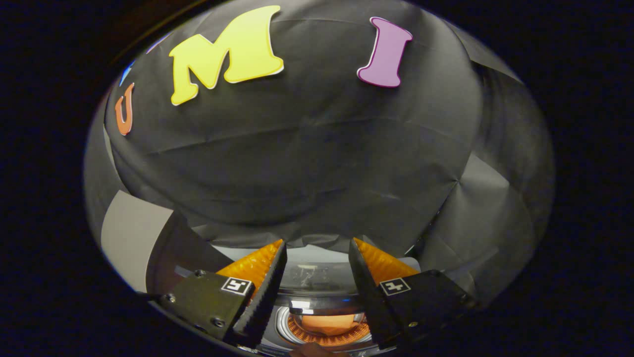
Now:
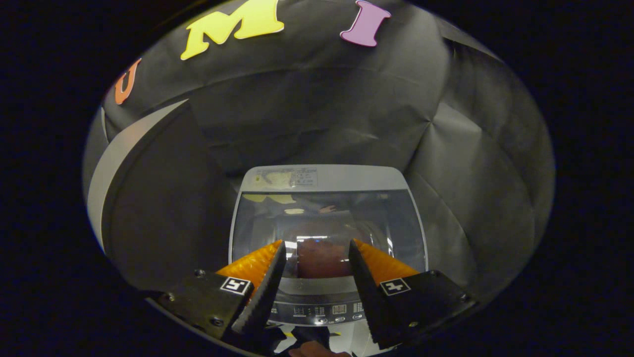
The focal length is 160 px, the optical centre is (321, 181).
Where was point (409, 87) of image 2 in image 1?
[436, 139]
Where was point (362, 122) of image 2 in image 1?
[383, 182]
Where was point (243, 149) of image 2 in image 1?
[256, 207]
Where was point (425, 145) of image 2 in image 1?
[449, 206]
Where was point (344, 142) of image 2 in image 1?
[363, 202]
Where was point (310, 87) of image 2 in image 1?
[325, 148]
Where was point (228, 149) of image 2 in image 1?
[240, 205]
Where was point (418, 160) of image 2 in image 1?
[439, 221]
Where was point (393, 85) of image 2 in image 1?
[419, 138]
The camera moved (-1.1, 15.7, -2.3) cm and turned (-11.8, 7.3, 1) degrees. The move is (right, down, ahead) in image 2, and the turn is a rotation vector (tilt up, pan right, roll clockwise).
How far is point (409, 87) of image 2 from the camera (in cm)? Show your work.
Match in image 1: (436, 139)
Lens distortion: too large to triangulate
Depth ~ 41.5 cm
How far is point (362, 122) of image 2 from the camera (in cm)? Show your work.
Match in image 1: (383, 182)
Lens distortion: too large to triangulate
Depth ~ 59.1 cm
